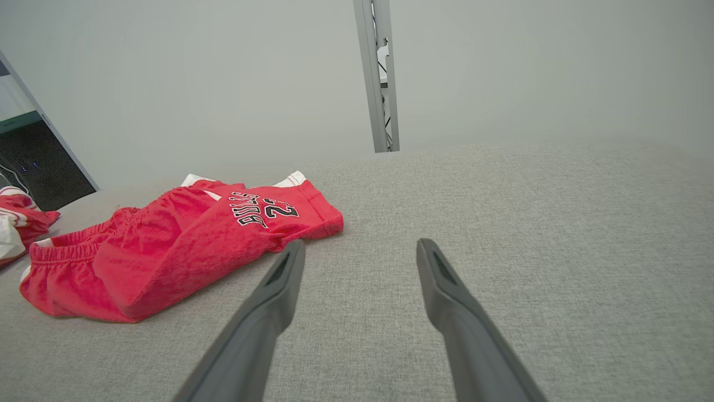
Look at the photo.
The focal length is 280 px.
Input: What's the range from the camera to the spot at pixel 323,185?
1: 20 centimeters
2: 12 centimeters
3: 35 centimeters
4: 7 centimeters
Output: 3
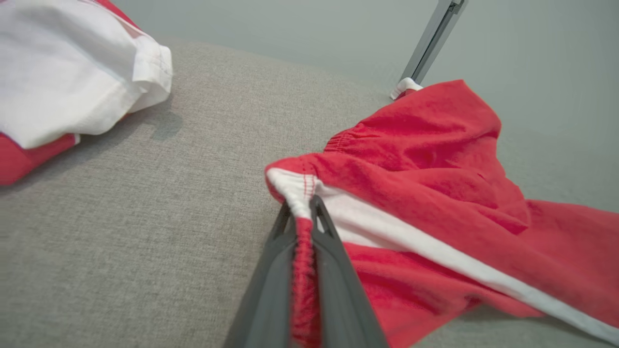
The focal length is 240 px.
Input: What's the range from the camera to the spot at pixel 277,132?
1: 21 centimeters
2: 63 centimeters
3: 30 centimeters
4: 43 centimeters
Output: 1
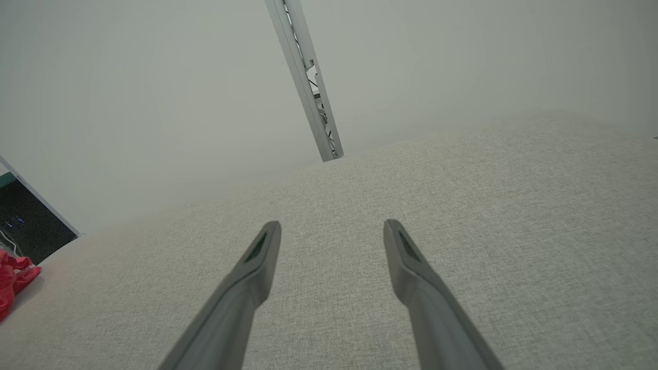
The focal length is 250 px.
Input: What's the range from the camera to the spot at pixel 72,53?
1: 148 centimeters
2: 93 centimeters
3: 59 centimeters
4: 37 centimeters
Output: 3
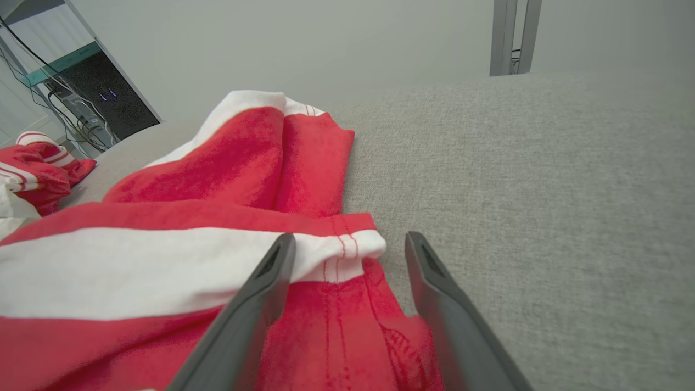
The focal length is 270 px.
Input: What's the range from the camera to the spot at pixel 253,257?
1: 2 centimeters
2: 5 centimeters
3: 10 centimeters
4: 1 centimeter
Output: 3
